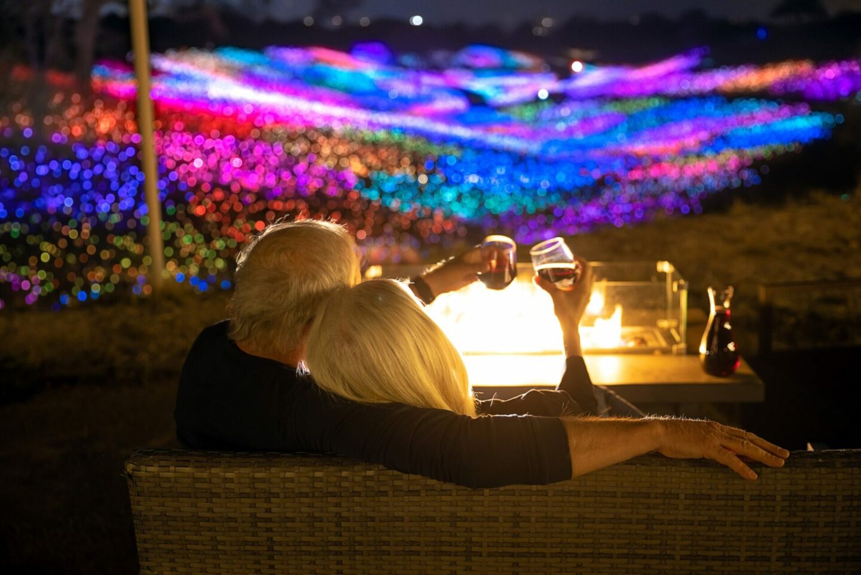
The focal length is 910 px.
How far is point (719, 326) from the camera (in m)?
2.422
